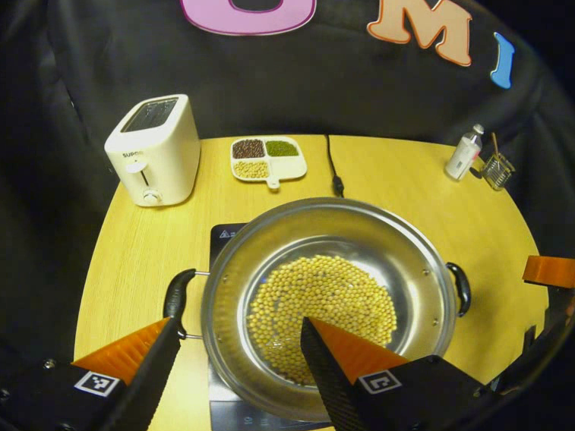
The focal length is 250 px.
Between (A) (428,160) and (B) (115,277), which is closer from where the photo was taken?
(B) (115,277)

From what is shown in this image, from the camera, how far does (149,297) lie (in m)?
0.265

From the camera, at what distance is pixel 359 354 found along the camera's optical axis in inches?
3.77

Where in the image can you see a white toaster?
[153, 149]

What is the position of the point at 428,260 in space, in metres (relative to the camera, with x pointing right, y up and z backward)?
(0.163, -0.054, -0.239)

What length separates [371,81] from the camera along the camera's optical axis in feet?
1.438

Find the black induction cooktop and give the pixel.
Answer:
(244, 416)

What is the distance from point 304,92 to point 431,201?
359 mm

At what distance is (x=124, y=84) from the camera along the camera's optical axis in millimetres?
351

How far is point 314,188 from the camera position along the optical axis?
1.371 ft

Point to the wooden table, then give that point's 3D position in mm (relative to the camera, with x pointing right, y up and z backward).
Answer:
(130, 247), at (-239, -56, -312)

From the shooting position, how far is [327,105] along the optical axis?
0.487m

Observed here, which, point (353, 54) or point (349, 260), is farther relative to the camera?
point (353, 54)

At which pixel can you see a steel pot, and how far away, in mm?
(359, 234), 267 mm

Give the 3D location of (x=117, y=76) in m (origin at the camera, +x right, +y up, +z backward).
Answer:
(-0.327, 0.341, -0.329)

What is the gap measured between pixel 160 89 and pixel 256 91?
199 millimetres

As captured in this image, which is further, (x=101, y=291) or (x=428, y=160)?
(x=428, y=160)

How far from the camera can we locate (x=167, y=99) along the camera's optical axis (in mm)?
362

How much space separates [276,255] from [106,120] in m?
0.528

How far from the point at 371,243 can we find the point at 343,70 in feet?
1.316
